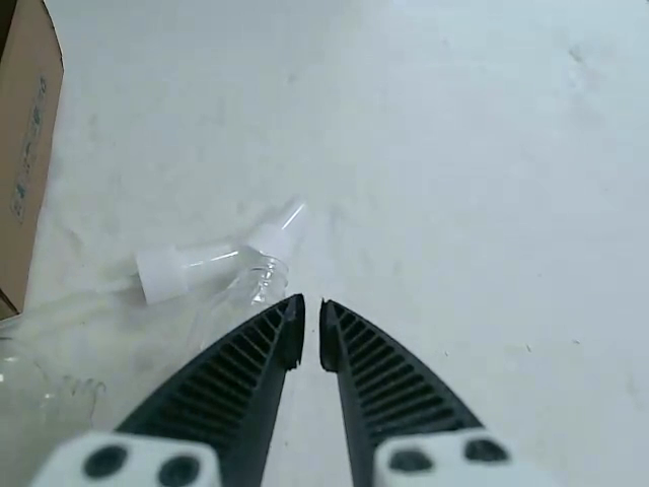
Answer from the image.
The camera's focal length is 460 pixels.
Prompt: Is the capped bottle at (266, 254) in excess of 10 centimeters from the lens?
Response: yes

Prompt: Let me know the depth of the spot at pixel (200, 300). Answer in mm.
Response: 199 millimeters

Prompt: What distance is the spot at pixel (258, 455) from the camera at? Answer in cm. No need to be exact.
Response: 10 centimeters

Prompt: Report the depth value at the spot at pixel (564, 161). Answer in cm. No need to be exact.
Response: 30 centimeters

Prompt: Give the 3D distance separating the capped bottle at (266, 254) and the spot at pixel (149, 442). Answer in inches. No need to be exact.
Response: 6 inches

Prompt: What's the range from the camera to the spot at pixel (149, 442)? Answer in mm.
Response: 77 millimeters

